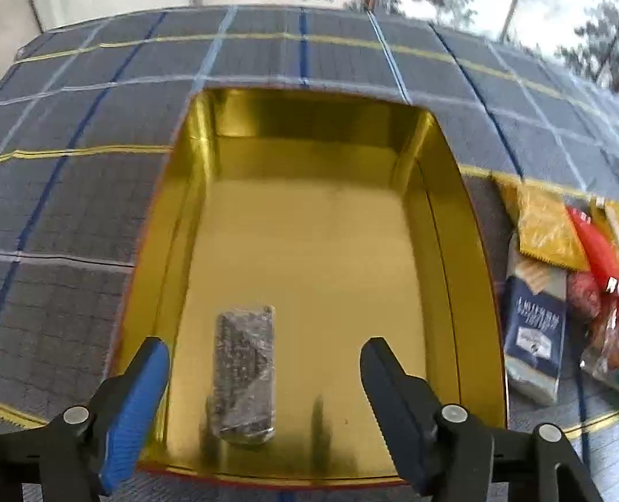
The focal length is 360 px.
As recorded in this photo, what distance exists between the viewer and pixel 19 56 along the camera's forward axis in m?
0.365

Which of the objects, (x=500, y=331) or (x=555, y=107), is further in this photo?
(x=555, y=107)

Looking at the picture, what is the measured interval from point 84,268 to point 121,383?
0.506 ft

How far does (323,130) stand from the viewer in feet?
0.863

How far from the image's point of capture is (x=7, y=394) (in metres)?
0.145

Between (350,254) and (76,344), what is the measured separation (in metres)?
0.178

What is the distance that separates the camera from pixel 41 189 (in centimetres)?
22.8

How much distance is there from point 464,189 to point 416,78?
0.221m

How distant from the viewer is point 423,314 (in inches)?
8.19

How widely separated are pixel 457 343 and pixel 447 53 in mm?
405

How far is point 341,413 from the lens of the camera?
6.84 inches

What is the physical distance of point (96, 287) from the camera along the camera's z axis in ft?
0.633

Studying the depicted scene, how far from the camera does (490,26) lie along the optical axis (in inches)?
34.69

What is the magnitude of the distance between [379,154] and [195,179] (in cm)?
14.4

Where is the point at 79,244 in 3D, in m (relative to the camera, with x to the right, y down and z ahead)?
(-0.156, -0.004, 0.206)

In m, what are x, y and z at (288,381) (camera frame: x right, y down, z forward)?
(-0.010, 0.069, 0.179)

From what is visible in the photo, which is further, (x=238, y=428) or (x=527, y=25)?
(x=527, y=25)

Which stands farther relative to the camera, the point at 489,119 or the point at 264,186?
the point at 489,119

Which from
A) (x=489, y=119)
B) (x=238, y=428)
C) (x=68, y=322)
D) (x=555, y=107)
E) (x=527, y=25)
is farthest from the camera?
(x=527, y=25)

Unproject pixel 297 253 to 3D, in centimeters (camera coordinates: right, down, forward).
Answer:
(-0.7, 0.1, 22.2)

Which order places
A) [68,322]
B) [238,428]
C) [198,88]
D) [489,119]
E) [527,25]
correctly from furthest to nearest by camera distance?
[527,25] → [489,119] → [198,88] → [68,322] → [238,428]

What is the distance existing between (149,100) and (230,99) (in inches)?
4.72

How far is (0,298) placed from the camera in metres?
0.176
